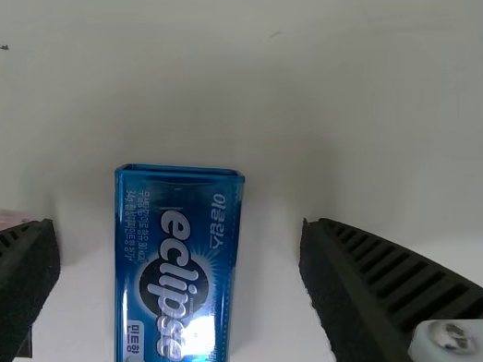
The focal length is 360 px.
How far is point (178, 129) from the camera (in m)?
0.124
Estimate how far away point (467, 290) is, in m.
0.076
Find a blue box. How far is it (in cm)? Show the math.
Pixel: (177, 213)
Edge pixels: (116, 281), (231, 287)
Span in pixels = √((231 − 116)² + (287 − 281)²) = 115 px
Physical span ≈ 3.6 cm
Distance = focal length × physical span / span in pixels = 360 × 3.6 / 115 = 11.3 cm
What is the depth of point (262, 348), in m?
0.143
